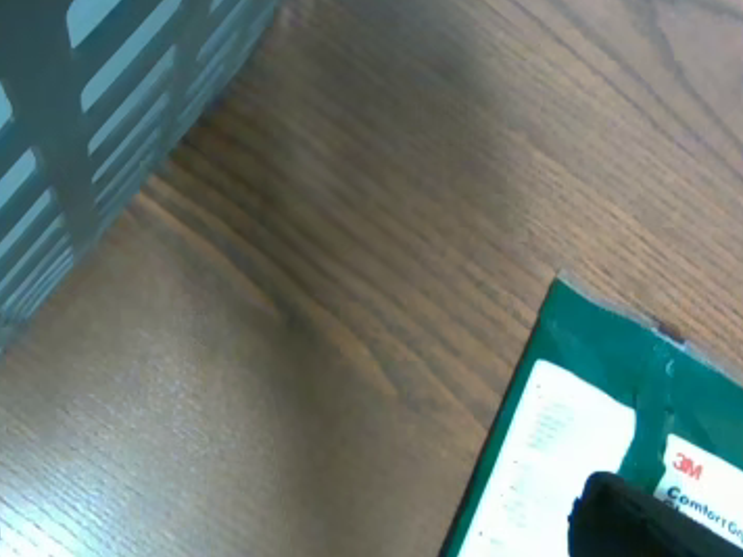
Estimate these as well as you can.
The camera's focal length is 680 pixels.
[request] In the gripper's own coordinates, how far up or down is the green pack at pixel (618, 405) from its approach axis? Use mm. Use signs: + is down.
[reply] 117
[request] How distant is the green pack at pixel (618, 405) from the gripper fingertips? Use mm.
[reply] 262
